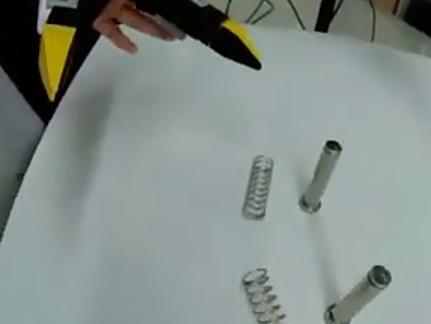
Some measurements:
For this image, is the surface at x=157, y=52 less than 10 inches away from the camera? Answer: nope
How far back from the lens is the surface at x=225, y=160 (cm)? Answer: 25.6 centimetres
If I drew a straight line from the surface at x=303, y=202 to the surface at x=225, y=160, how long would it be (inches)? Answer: 2.8 inches
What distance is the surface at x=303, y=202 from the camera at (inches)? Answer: 8.9 inches
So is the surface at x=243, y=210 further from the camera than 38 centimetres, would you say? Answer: nope
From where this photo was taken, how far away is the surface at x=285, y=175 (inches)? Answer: 9.7 inches
